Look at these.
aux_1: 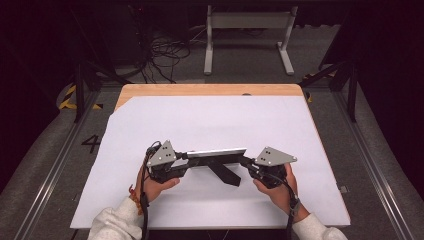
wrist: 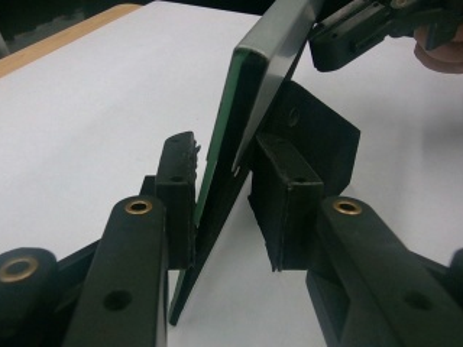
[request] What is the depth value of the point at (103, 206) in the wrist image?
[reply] Around 0.222 metres.
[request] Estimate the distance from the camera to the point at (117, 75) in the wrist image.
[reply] Around 0.359 metres.
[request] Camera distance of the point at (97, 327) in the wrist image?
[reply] Around 0.044 metres.
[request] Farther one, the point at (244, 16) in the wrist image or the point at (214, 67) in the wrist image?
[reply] The point at (244, 16) in the wrist image.
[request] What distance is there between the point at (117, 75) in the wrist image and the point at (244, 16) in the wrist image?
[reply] Around 0.258 metres.
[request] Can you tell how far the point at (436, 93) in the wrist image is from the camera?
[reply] Around 0.346 metres.
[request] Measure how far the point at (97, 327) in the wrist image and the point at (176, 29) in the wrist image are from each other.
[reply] Around 0.486 metres.
